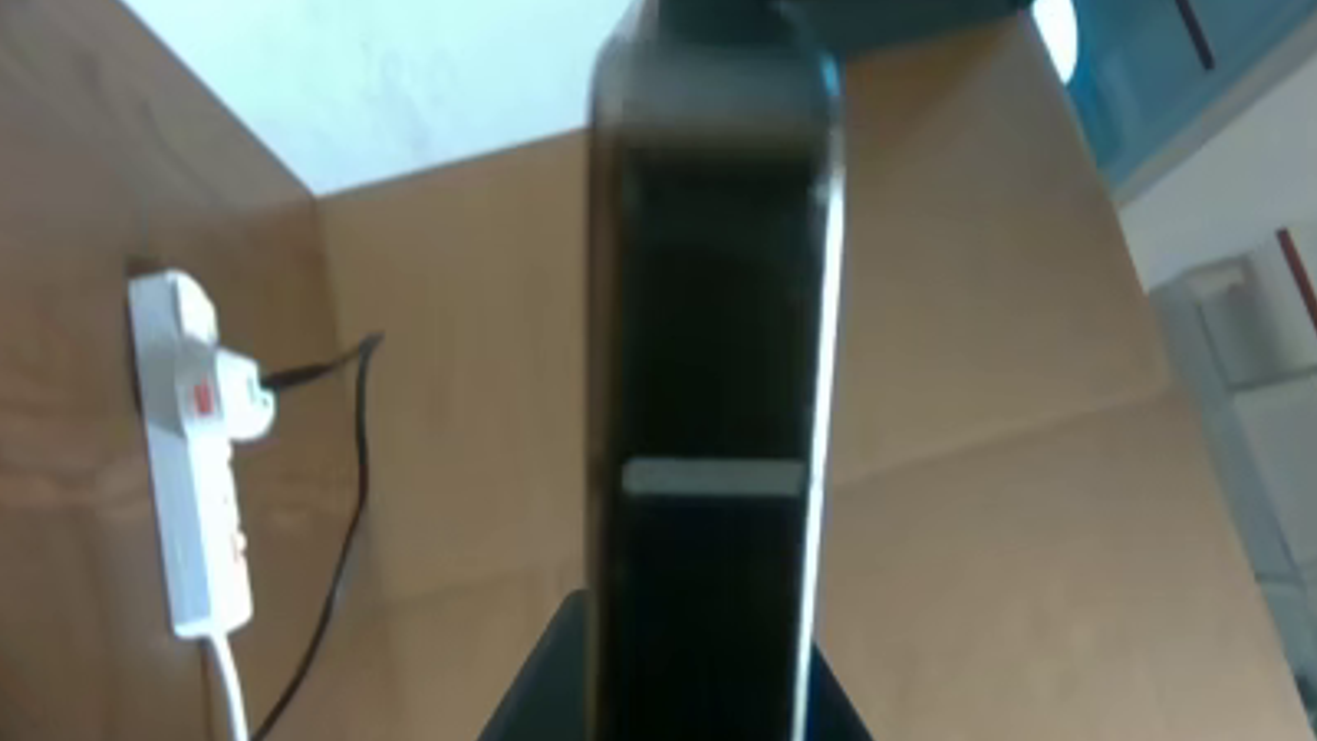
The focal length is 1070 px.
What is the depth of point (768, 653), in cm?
6.1
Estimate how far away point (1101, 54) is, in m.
3.33
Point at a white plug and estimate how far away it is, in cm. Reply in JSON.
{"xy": [202, 393], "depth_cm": 58.8}
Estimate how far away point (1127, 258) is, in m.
1.05
